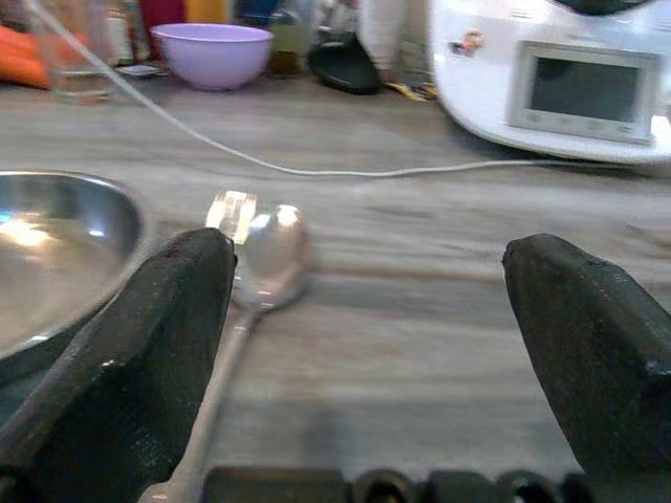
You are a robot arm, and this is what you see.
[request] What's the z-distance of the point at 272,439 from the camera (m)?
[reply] 0.149 m
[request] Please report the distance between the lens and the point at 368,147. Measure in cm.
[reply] 40.8 cm
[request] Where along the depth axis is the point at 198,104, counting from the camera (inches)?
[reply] 19.3 in
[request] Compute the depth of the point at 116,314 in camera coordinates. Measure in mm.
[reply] 65 mm
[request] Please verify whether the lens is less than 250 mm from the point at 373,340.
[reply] yes
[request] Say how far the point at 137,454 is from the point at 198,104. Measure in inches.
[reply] 19.2 in
